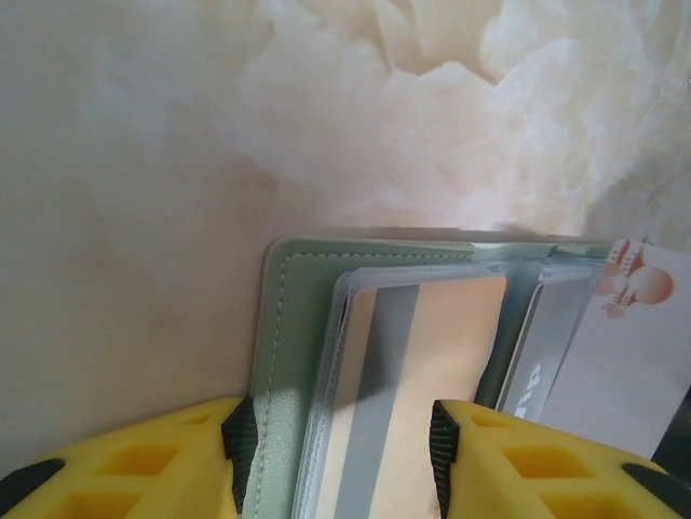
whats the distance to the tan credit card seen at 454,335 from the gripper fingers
Approximately 3.7 cm.
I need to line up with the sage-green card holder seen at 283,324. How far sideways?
Left 1.2 cm.
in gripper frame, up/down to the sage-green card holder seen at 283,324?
Up 2.2 cm.
